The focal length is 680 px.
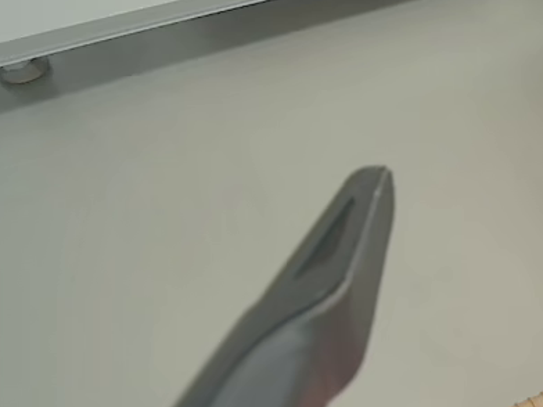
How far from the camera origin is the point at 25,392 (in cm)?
47.7

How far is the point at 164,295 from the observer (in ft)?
1.657

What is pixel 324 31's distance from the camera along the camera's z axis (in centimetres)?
64.9

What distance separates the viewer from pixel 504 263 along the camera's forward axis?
487 millimetres

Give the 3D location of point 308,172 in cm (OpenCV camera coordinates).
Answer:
(2.9, -2.5, 55.4)

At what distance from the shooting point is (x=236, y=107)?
60.1cm

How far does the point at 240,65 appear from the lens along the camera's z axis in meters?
0.629

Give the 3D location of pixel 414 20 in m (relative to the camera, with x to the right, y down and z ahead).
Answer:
(0.135, -0.181, 0.653)

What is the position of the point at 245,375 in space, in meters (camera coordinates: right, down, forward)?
(-0.002, 0.018, 0.076)

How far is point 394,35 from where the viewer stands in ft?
2.106

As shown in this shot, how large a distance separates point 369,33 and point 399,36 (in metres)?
0.029

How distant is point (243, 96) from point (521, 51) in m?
0.262

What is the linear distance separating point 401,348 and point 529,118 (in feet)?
0.803

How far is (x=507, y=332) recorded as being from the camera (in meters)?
0.457

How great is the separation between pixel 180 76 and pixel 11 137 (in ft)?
0.432

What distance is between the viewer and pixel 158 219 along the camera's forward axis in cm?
54.2
